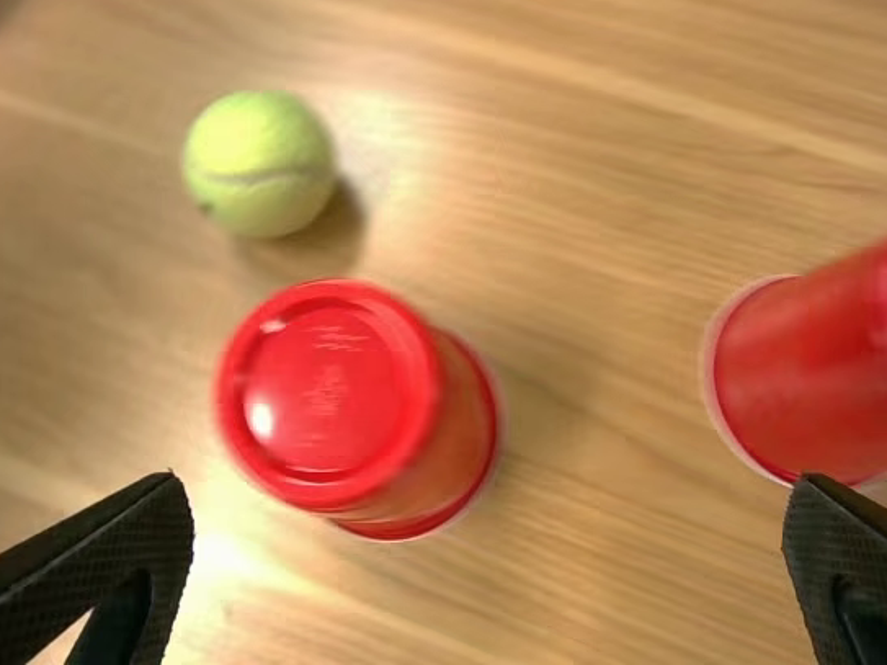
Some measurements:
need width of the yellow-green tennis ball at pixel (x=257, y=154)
6.1 centimetres
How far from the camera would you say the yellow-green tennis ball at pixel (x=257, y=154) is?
25.5 centimetres
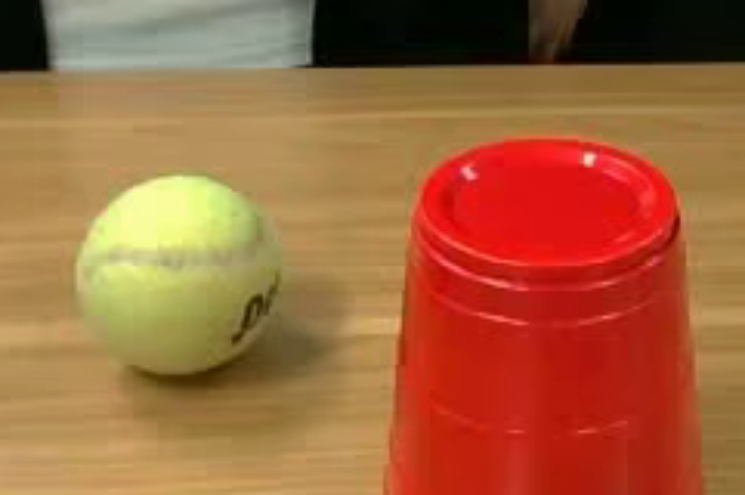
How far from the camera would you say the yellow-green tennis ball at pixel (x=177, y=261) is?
36.9 centimetres
